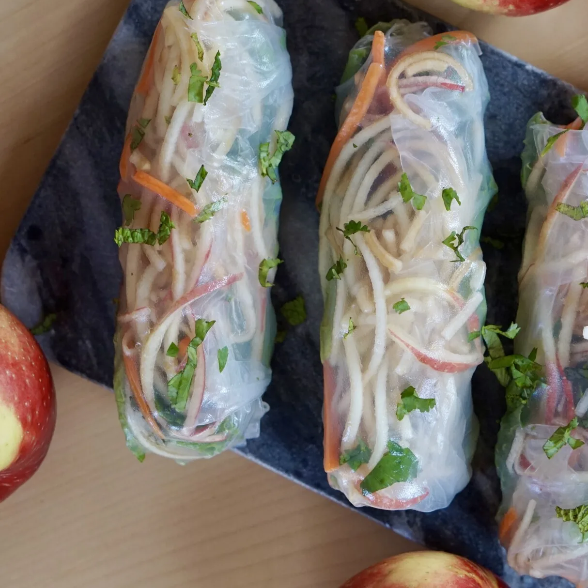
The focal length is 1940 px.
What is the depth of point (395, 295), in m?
0.58
